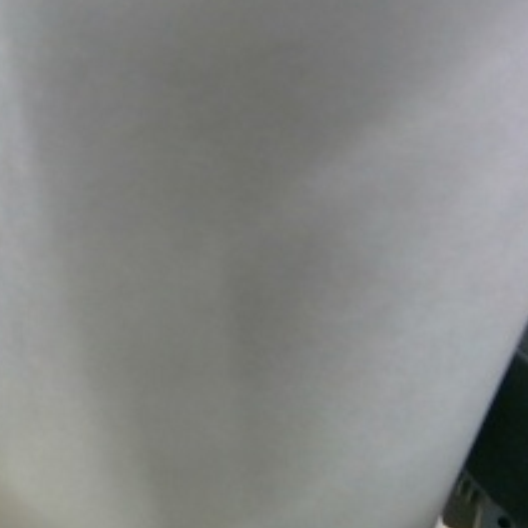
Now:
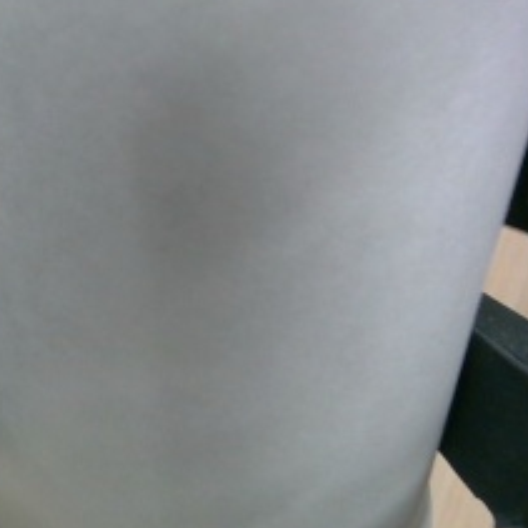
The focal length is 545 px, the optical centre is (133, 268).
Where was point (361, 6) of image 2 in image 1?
out of view
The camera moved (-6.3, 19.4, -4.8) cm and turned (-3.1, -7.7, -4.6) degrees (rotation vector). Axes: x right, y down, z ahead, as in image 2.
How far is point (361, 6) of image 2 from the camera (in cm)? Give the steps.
Same point in image 1: out of view, so can't triangulate
Estimated depth ≈ 4.2 cm
